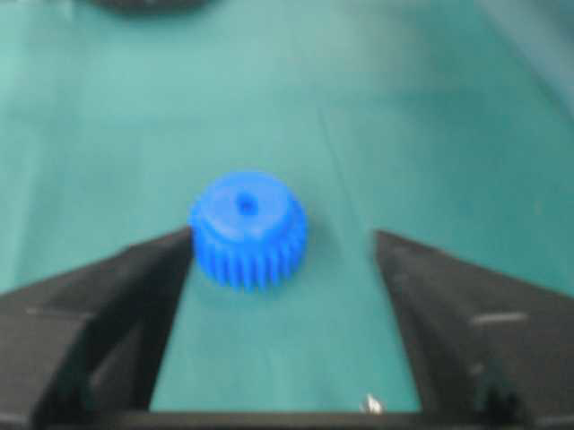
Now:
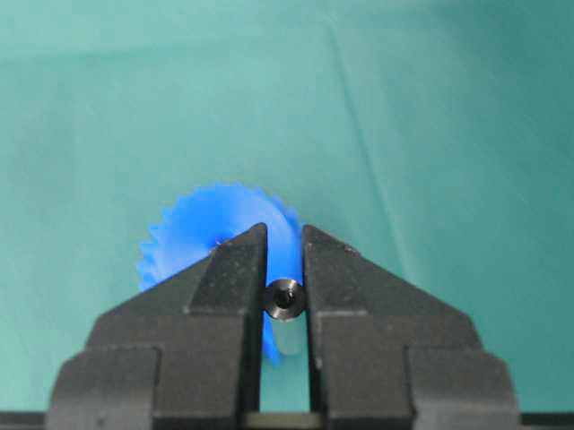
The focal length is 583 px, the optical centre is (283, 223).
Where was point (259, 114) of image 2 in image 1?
[266, 149]
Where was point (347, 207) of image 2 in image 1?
[327, 201]
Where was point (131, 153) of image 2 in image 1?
[179, 171]
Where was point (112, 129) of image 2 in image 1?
[166, 157]
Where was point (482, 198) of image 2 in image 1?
[419, 197]
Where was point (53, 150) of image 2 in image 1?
[126, 169]
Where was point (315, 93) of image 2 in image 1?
[304, 137]
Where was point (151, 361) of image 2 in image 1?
on the gripper
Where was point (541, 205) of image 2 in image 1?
[459, 201]
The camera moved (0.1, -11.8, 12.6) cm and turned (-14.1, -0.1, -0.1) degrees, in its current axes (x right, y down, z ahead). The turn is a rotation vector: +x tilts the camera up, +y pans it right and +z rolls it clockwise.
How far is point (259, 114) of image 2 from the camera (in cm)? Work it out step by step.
Match in image 1: (266, 149)
Lens distortion: small
With the camera's turn undone = (266, 149) rotated by (14.1, 0.1, 0.1) degrees = (266, -5)
Parallax in y = -5 − 114 = -119 px
Pixels from centre = -5 − 223 = -228 px
Depth = (focal length × move down − pixels from centre × move ahead) ÷ parallax = (583 × (-11.8) − (-228) × 12.6) ÷ (-119) = (-6879.4 − (-2872.8)) ÷ (-119) = -4006.6 ÷ (-119) = 33.7 cm
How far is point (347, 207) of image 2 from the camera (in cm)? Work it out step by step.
Match in image 1: (327, 201)
Lens distortion: small
With the camera's turn undone = (327, 201) rotated by (14.1, 0.1, 0.1) degrees = (330, 53)
Parallax in y = 53 − 207 = -154 px
Pixels from centre = 53 − 223 = -170 px
Depth = (focal length × move down − pixels from centre × move ahead) ÷ parallax = (583 × (-11.8) − (-170) × 12.6) ÷ (-154) = (-6879.4 − (-2142)) ÷ (-154) = -4737.4 ÷ (-154) = 30.8 cm
